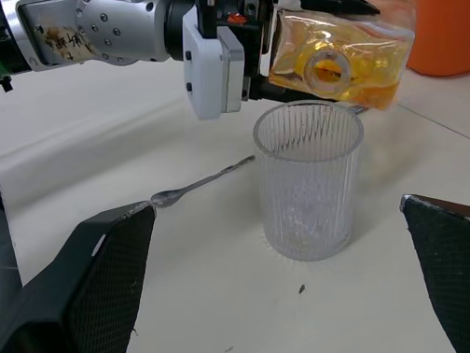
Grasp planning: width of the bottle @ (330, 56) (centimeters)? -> 5.0 centimetres
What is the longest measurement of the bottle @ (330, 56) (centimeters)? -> 8.5 centimetres
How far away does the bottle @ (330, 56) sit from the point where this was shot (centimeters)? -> 23.1 centimetres
